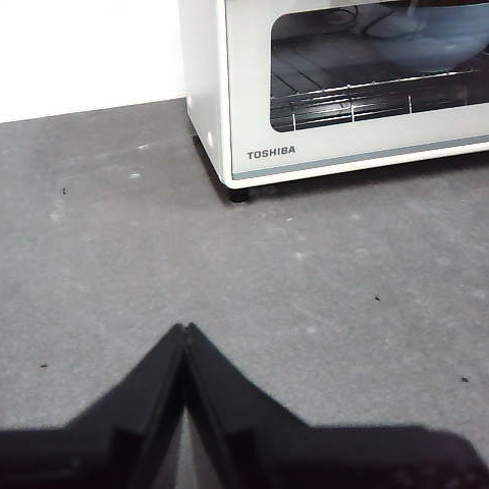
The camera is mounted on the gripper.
What is the forward (approach-axis) distance from the jaw tips to the oven at pixel (339, 91)? (in millimetres) Answer in a sentence. The gripper's remaining advance to be level with the oven at pixel (339, 91) is 289 mm.
To center the oven at pixel (339, 91) on the gripper's axis, what sideways and vertical motion is required? (in millimetres) Answer in a sentence. Getting the TCP in line with the oven at pixel (339, 91) takes 125 mm right and 56 mm up.
To point the jaws dead-on at the bowl at pixel (436, 30), how much should they move horizontally and vertically in the gripper frame? (in millimetres) Answer in a sentence. The horizontal and vertical correction to target the bowl at pixel (436, 30) is 196 mm right and 102 mm up.
How far away does the bowl at pixel (436, 30) sit from the point where this was shot? (in millimetres) Answer in a sentence. Looking through the camera, the bowl at pixel (436, 30) is about 362 mm away.
